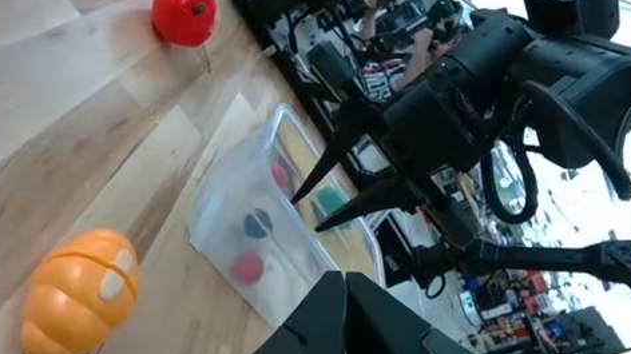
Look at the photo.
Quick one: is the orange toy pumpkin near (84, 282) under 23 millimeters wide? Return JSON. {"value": false}
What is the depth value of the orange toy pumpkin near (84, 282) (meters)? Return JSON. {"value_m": 0.186}
